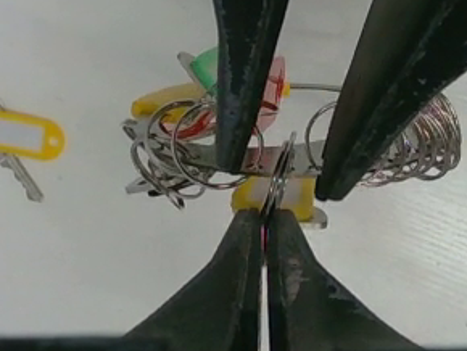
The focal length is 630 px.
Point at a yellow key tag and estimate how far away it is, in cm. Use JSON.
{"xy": [15, 132], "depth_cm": 33.9}
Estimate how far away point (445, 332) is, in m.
0.334
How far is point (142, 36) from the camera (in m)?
0.325
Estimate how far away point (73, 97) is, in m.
0.334
